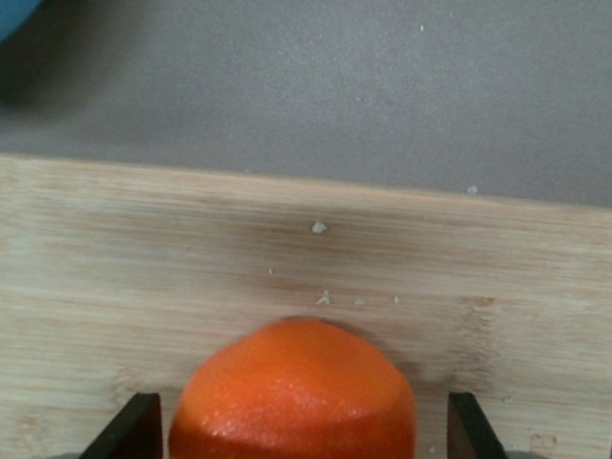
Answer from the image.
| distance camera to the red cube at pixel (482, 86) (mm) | can't see any red cube |
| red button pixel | red button not found |
| the orange at pixel (292, 420) z distance from camera (mm) | 133 |
| the point at (82, 457)–the point at (227, 48) distance (mm) | 133 |
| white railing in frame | no |
